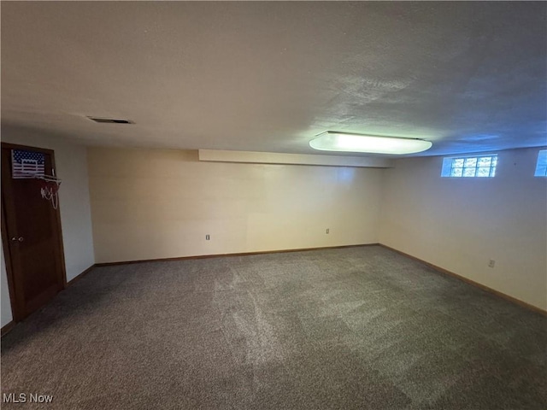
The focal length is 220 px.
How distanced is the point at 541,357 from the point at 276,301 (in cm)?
271

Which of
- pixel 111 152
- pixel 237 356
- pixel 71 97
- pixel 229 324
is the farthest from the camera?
pixel 111 152

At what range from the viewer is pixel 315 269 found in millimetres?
4125

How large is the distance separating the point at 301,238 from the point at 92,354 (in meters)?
3.88

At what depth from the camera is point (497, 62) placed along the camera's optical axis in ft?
2.77

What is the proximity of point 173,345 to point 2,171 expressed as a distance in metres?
2.50

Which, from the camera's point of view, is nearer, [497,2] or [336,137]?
[497,2]

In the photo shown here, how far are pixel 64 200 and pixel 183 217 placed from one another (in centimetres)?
172

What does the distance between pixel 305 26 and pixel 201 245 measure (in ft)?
14.3

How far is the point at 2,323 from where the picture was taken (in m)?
2.27

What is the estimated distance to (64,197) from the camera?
10.6ft

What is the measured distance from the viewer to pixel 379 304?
118 inches

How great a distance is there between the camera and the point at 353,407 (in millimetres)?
1648

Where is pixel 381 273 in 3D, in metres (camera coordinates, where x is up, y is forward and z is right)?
(-1.24, 3.98, 1.95)

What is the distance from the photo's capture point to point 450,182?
13.1ft

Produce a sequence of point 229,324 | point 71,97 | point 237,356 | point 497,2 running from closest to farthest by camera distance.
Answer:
point 497,2, point 71,97, point 237,356, point 229,324

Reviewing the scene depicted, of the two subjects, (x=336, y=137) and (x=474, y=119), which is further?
(x=336, y=137)

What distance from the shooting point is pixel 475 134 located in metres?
2.17

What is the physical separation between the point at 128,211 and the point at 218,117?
331 centimetres

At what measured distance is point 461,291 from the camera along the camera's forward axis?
3.40m

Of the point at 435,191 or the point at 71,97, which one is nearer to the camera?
the point at 71,97

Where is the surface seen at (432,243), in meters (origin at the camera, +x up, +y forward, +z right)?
(-0.76, 4.34, 3.12)

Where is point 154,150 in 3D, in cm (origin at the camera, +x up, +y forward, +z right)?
(98, 401, -216)
